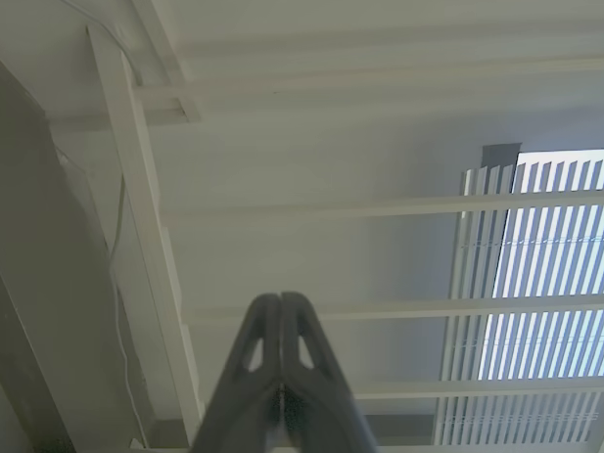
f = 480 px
Which lies at a shorter distance from the camera: point x=394, y=58 or point x=352, y=351?
(a) point x=394, y=58
(b) point x=352, y=351
=> (a)
Distance of point x=394, y=58 relative to point x=423, y=400?
(a) 38 cm
(b) 143 cm
(c) 74 cm
=> (c)
Depth estimate for point x=133, y=13, please.
(a) 35 cm
(b) 98 cm
(c) 21 cm
(d) 58 cm
=> (d)
Which one's nearer, point x=468, y=205 or point x=499, y=339?
(a) point x=468, y=205
(b) point x=499, y=339
=> (a)
How much is the distance from point x=352, y=351 to point x=484, y=322?
(a) 10 cm
(b) 45 cm
(c) 27 cm
(d) 16 cm
=> (c)
Distance between point x=133, y=13 and point x=499, y=339 please
(a) 41 cm
(b) 84 cm
=> (b)
I'd like the distance from the camera to point x=484, y=322.
(a) 92 cm
(b) 46 cm
=> (a)
At what distance from the camera does point x=423, y=400 appear?
(a) 176 cm
(b) 63 cm
(c) 106 cm
=> (c)
